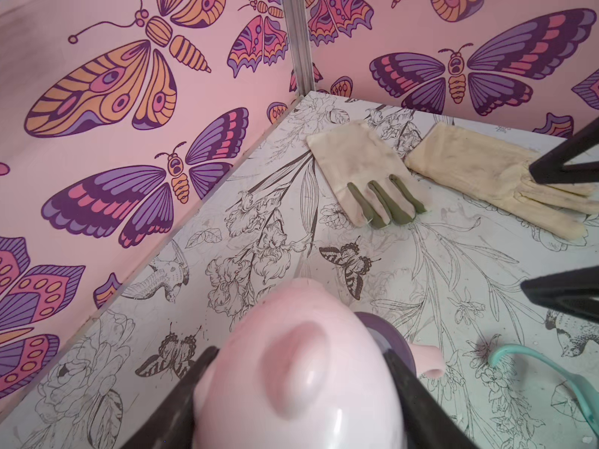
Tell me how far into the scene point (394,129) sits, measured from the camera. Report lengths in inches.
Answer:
about 19.8 in
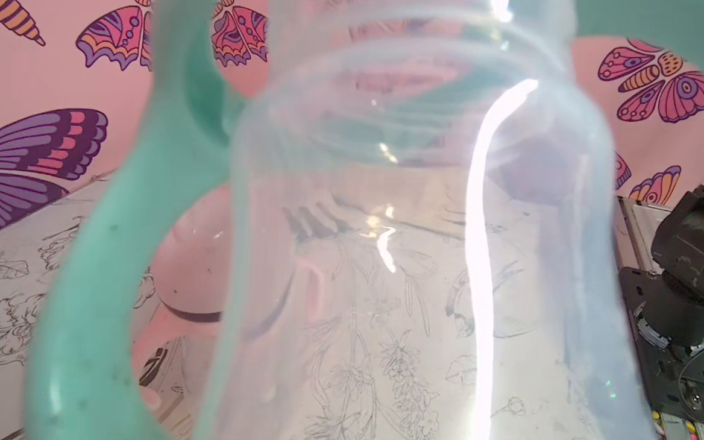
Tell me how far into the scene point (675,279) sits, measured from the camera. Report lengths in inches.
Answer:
about 13.1 in
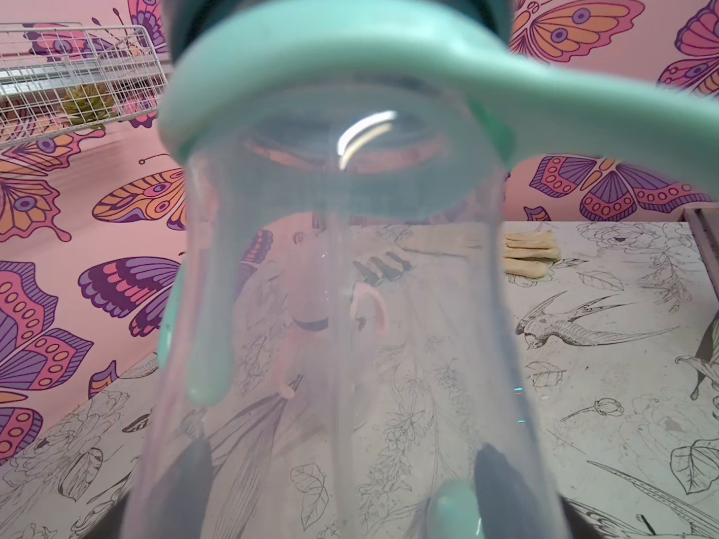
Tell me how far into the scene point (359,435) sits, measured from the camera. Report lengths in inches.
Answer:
about 8.0 in
